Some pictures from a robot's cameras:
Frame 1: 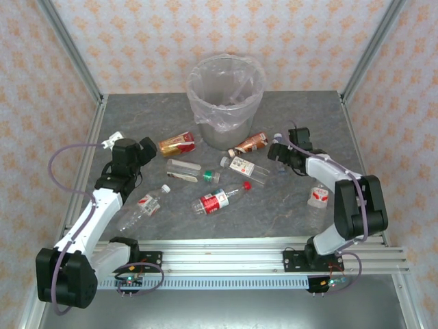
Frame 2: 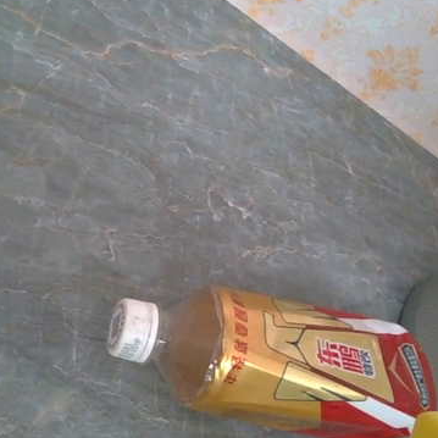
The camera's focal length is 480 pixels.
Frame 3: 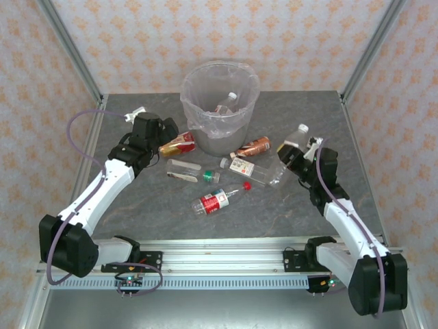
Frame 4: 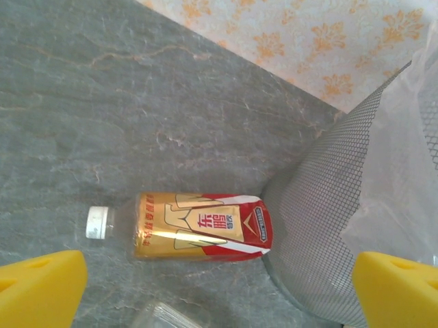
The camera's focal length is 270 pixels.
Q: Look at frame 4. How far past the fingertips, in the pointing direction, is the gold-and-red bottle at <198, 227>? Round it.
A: 13 centimetres
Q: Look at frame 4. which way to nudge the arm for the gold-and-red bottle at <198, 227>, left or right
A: Left
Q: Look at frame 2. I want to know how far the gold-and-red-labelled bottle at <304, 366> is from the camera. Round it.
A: 24 centimetres
